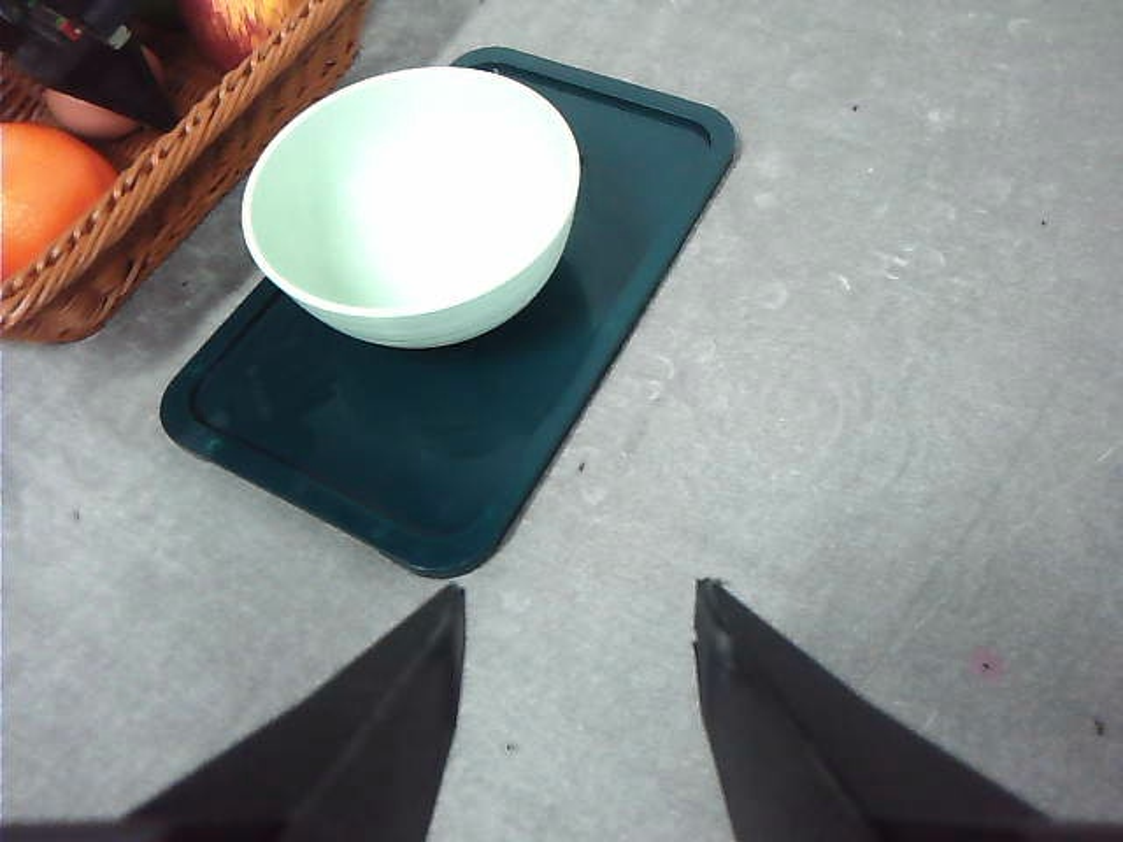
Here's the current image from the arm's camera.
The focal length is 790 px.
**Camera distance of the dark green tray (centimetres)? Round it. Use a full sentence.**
The camera sees the dark green tray at a depth of 32 centimeters.

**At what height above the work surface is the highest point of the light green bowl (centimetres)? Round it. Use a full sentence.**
Measured up from the work surface, the highest point of the light green bowl is at 6 centimeters.

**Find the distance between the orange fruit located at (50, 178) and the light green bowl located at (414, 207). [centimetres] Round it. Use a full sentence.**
The orange fruit located at (50, 178) and the light green bowl located at (414, 207) are 15 centimeters apart.

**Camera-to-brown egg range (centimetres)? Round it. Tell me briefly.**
The brown egg sits 38 centimeters from the camera.

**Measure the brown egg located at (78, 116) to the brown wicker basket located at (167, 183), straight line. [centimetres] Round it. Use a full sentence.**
The distance separating the brown egg located at (78, 116) and the brown wicker basket located at (167, 183) is roughly 10 centimeters.

